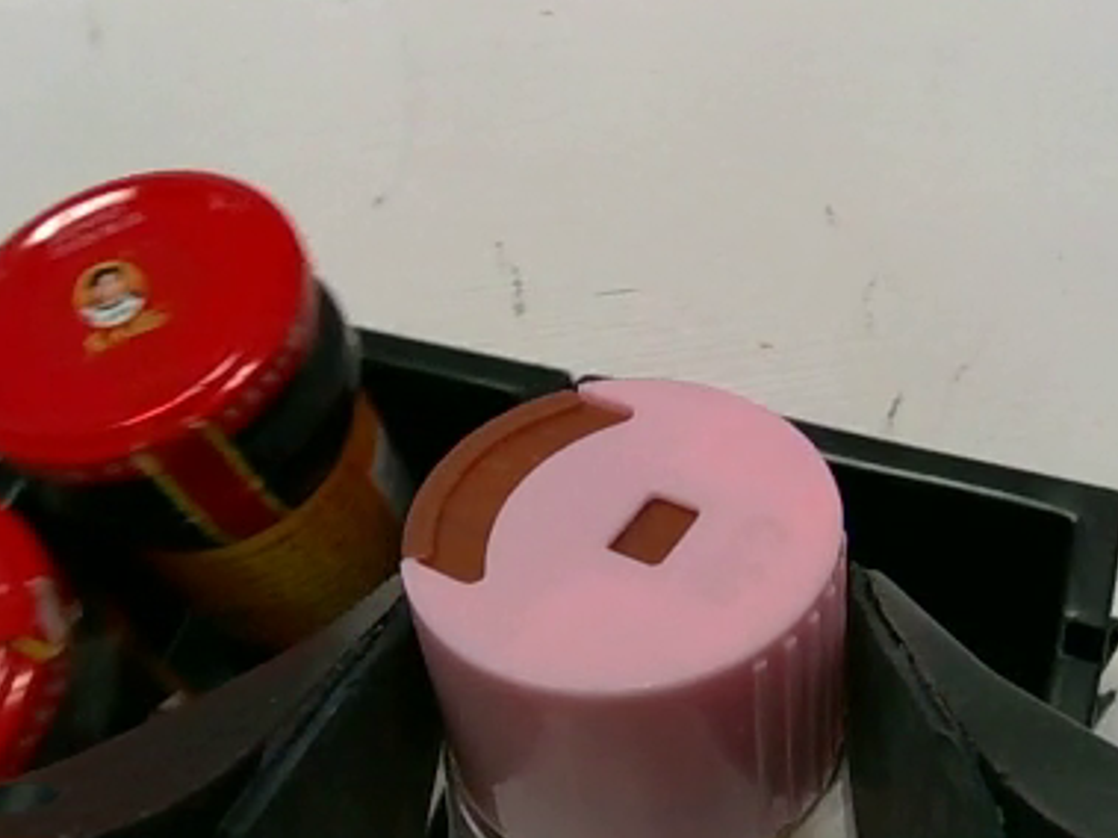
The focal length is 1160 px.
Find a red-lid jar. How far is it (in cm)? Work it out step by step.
Location: (148, 349)
Edges: (103, 526), (306, 258)
Span in pixels = √((306 − 103)² + (526 − 258)²) = 336 px
True span ≈ 6.0 cm
Depth = focal length × true span ÷ span in pixels = 1160 × 6.0 ÷ 336 = 20.7 cm
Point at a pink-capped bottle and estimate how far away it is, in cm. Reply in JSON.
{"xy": [626, 553], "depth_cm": 11.4}
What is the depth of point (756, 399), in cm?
34.8
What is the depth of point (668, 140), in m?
0.407
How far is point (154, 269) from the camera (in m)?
0.206
